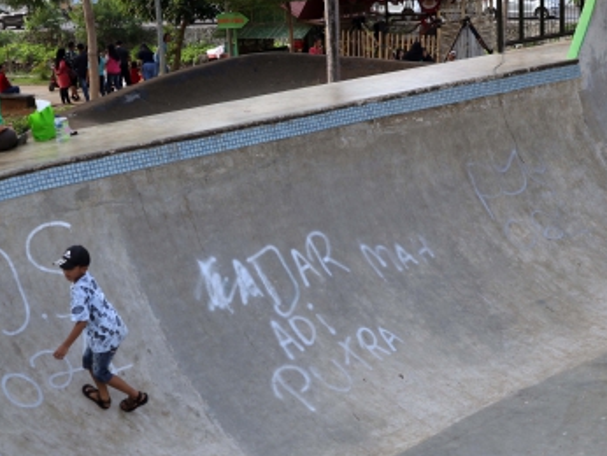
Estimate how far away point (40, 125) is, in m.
9.21
